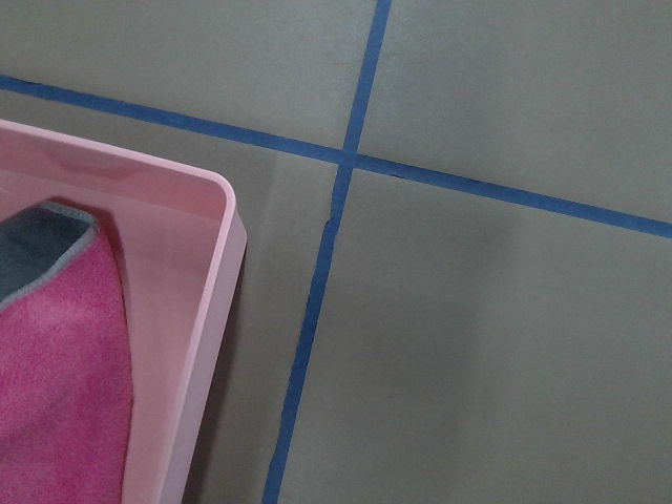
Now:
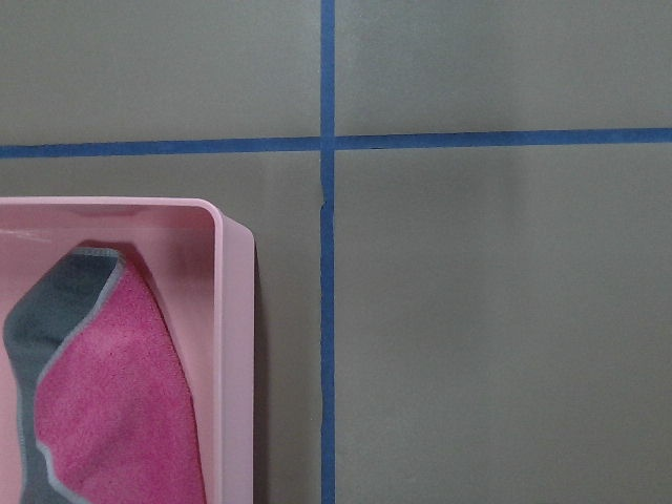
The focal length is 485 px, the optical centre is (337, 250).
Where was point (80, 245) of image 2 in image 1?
[50, 199]
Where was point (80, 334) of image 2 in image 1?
[23, 298]
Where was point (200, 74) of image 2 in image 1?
[231, 55]
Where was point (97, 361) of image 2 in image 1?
[34, 334]
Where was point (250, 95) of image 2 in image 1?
[279, 90]
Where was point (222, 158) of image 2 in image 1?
[233, 146]
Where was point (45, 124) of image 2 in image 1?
[47, 63]
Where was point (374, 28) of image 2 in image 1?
[420, 58]
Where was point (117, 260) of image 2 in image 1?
[89, 226]
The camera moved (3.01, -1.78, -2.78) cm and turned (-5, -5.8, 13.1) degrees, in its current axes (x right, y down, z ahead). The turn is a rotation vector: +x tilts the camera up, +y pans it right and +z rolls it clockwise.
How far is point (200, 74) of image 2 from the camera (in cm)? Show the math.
Match in image 1: (231, 55)
Lens distortion: small
With the camera's turn undone = (231, 55) rotated by (5, 5.8, -13.1) degrees = (232, 34)
Shift in y = 34 - 74 = -40 px
Pixels from centre = 34 - 250 = -216 px
Depth = (focal length × move down - pixels from centre × move ahead) / shift = (485 × (-1.78) - (-216) × (-2.78)) / (-40) = (-863.3 - 600.48) / (-40) = -1463.78 / (-40) = 36.6 cm
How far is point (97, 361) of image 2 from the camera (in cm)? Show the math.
Match in image 1: (34, 334)
Lens distortion: small
With the camera's turn undone = (34, 334) rotated by (5, 5.8, -13.1) degrees = (122, 344)
Shift in x = 122 - 97 = 25 px
Pixels from centre = 122 - 337 = -215 px
Depth = (focal length × move right - pixels from centre × move ahead) / shift = (485 × 3.01 - (-215) × (-2.78)) / 25 = (1459.85 - 597.7) / 25 = 862.15 / 25 = 34.5 cm
